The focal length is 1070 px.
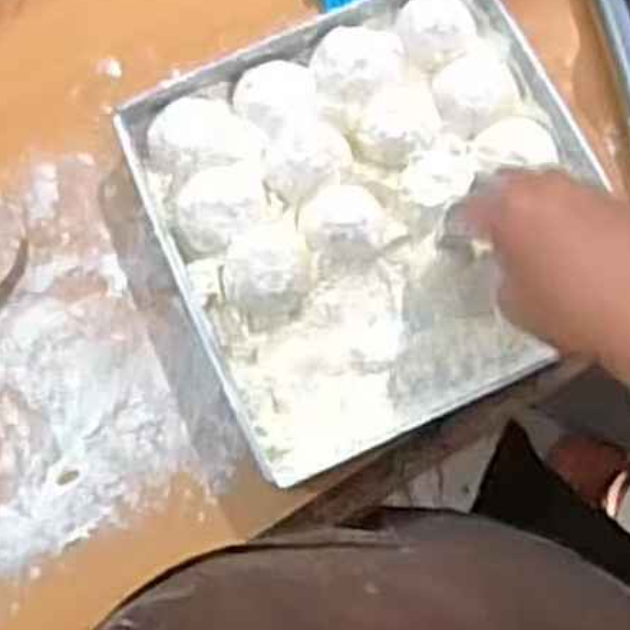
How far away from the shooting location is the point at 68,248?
23.89 inches

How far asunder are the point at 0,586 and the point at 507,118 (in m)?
0.368

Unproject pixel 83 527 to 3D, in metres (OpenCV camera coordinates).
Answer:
(-0.122, 0.110, 0.579)

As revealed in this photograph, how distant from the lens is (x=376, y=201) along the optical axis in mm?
589

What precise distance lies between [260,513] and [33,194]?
0.221m

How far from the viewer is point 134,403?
0.591 metres

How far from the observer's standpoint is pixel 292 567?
0.417m

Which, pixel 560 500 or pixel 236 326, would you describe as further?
pixel 560 500

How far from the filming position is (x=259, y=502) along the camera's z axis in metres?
0.575

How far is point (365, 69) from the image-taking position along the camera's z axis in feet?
1.923

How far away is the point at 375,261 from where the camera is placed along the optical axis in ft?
1.936

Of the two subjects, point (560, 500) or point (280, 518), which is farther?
point (560, 500)

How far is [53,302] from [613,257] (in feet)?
1.012

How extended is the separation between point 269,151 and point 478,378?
16.7 cm

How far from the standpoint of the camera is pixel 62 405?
59.1 centimetres

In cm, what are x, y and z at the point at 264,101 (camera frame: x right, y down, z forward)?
(-2.8, -12.0, 58.9)

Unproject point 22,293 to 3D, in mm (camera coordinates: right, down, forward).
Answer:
(-166, -13, 603)

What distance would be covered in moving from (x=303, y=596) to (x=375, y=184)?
0.886 ft

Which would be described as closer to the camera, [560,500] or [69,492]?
[69,492]

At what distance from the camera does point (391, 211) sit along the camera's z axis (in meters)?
0.594

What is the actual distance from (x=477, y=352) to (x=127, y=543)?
211 mm
